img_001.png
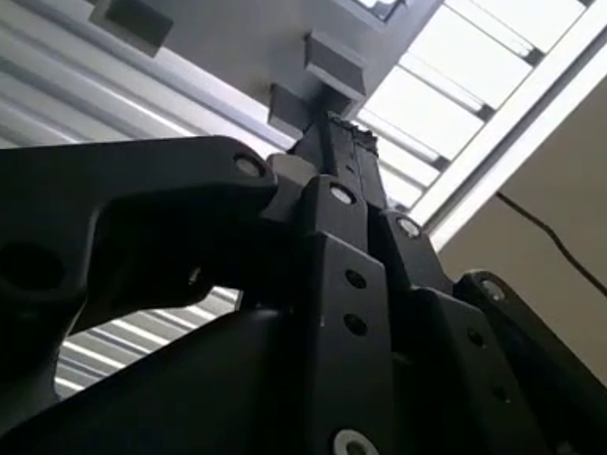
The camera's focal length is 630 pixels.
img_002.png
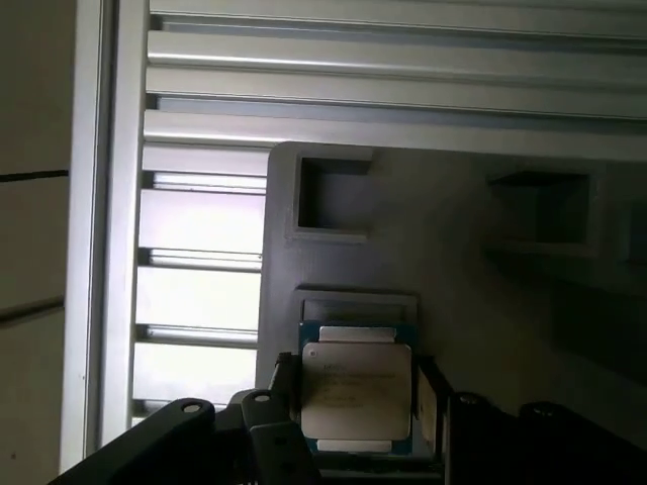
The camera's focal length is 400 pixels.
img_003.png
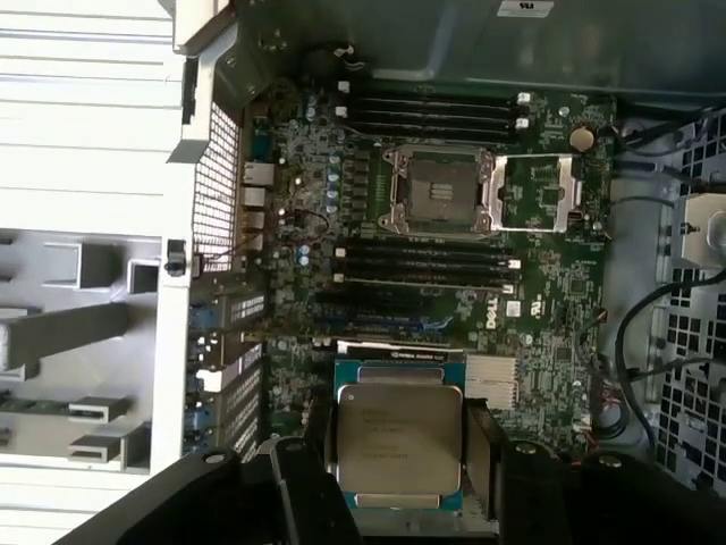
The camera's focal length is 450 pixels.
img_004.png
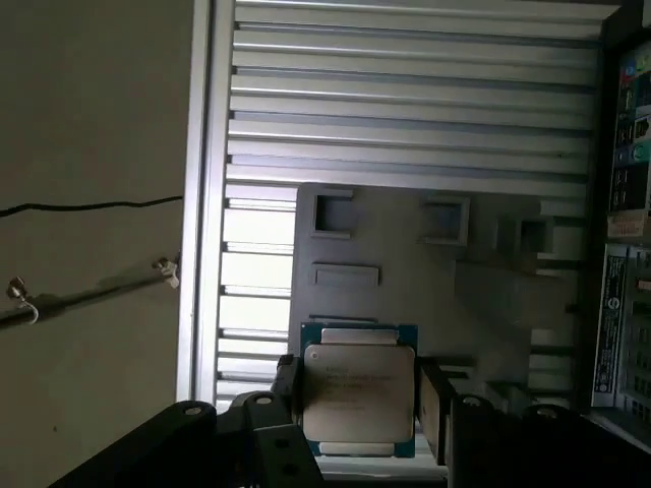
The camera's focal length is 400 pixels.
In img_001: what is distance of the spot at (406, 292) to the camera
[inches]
4.1 inches
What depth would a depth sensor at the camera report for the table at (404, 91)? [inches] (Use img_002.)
7.9 inches
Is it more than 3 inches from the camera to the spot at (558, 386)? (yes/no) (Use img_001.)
Yes
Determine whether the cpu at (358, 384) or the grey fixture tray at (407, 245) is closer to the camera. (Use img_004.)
The cpu
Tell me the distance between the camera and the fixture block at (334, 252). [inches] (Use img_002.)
7.7 inches
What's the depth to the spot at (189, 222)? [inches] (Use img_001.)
4.0 inches
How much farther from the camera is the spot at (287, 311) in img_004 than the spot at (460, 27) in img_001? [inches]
1.9 inches
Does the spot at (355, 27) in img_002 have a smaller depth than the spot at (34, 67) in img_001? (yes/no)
Yes
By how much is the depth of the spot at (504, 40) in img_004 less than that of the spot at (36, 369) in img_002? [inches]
27.1 inches
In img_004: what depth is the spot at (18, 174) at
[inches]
47.0 inches
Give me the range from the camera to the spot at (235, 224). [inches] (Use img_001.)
4.3 inches
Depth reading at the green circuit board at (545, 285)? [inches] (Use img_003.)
15.1 inches
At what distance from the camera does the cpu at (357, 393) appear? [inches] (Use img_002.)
6.0 inches
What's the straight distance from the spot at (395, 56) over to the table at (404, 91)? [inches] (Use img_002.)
0.7 inches
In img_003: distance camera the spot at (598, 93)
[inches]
14.8 inches
